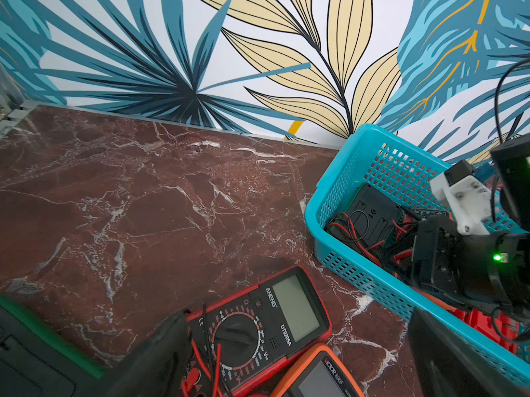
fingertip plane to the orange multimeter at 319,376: 0.063 meters
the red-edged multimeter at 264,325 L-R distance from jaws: 0.038 meters to the left
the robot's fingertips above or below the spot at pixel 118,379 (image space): above
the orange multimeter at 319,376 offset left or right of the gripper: 0.020 meters to the right
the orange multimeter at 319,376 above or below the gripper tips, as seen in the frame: below
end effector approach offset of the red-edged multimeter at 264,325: 0.100 meters
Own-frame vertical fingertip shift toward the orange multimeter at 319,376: down
